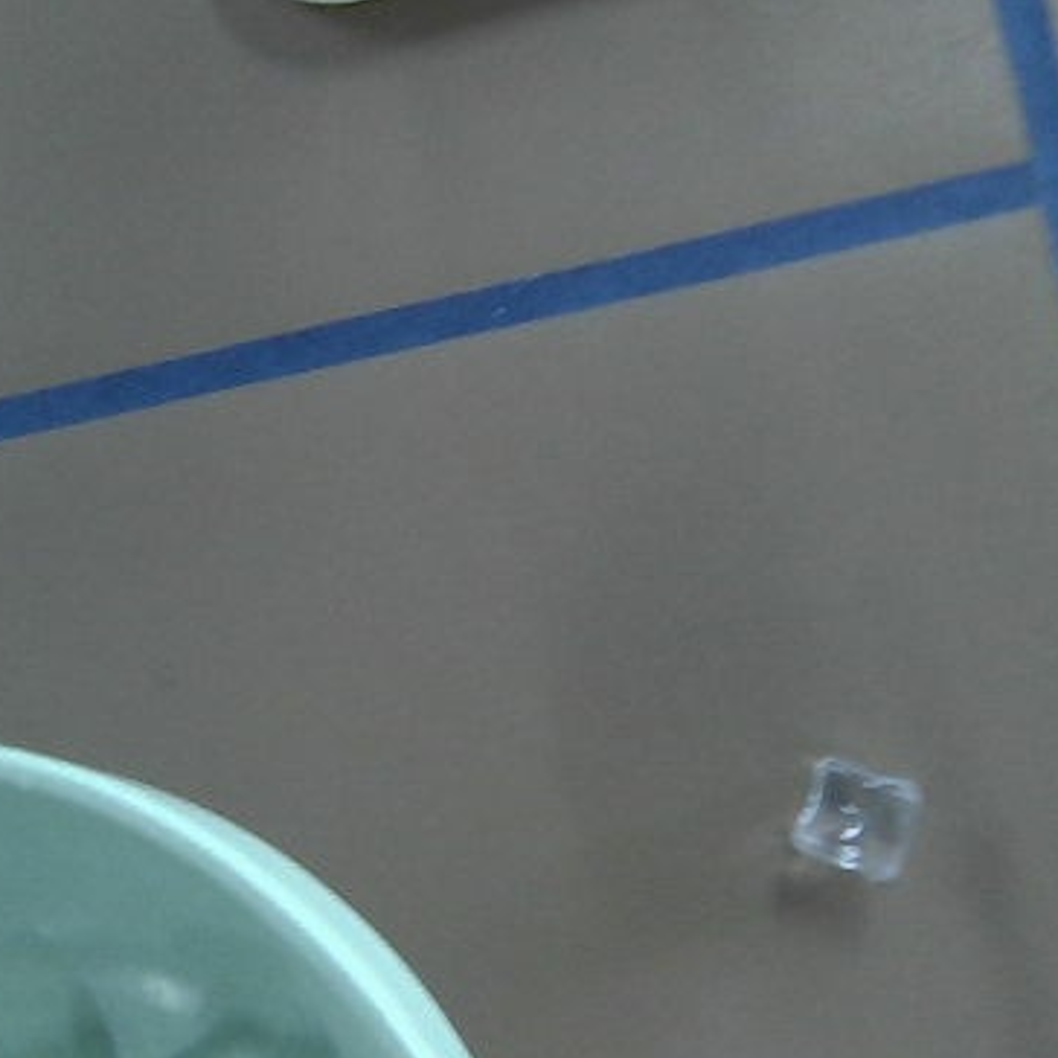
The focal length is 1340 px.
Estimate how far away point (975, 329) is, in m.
0.270
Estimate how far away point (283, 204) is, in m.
0.307
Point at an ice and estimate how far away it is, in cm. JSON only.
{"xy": [858, 824], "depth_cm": 26.4}
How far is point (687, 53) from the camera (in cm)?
29.0
